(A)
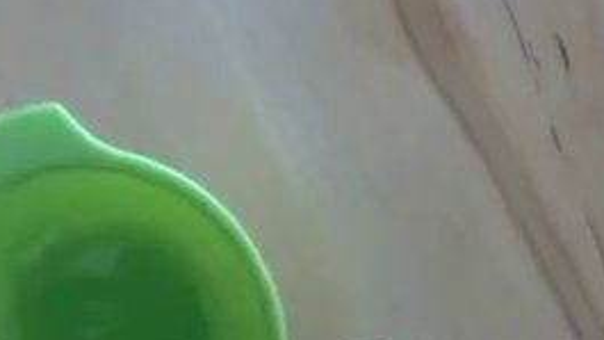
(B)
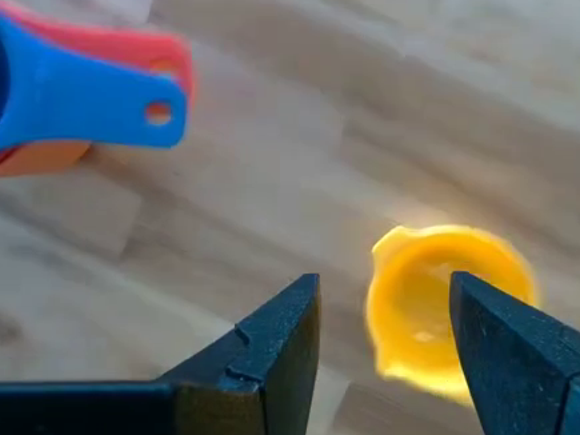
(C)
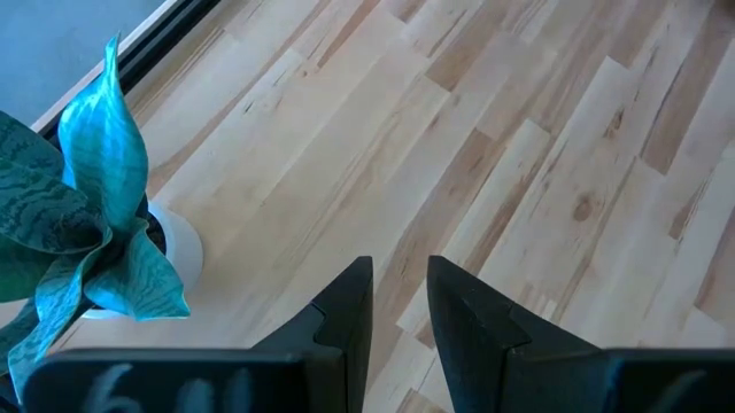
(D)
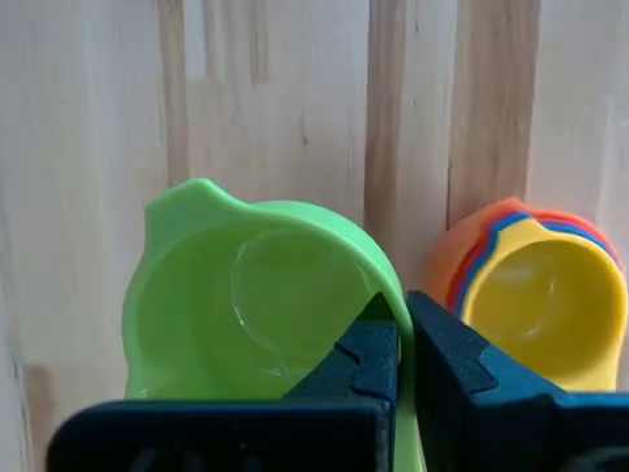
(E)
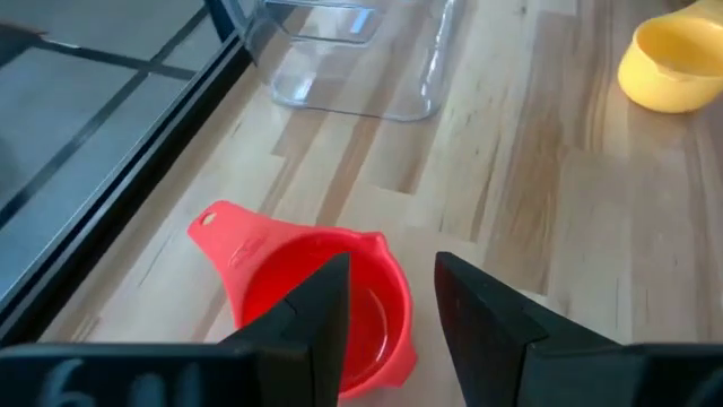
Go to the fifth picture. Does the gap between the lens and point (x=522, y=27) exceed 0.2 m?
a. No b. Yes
b
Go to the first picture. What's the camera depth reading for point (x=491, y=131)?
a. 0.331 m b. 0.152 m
b
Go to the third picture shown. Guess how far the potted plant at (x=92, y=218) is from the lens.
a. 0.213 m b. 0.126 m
a
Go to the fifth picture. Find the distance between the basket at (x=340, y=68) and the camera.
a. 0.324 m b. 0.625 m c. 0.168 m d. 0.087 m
a
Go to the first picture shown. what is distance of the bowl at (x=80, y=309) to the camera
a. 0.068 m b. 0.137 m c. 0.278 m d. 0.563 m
b
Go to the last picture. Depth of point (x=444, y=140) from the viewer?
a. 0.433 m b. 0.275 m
b
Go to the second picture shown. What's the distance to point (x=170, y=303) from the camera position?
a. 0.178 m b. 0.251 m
b
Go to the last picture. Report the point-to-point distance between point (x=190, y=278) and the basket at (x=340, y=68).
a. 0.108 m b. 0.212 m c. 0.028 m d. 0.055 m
b
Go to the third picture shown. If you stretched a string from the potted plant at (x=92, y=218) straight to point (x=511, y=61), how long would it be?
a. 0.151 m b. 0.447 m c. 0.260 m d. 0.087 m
b
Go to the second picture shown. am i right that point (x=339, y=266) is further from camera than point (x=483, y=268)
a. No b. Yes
b
